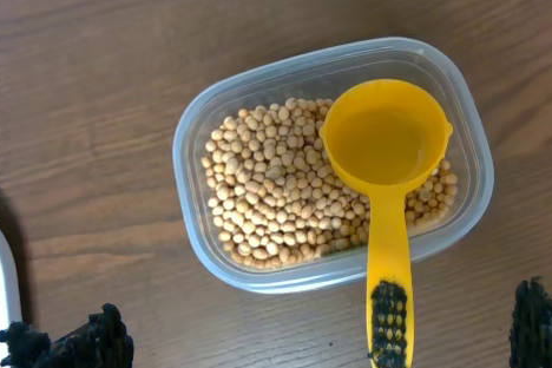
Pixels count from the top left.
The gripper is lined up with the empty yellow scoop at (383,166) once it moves 39mm right and 2mm up.
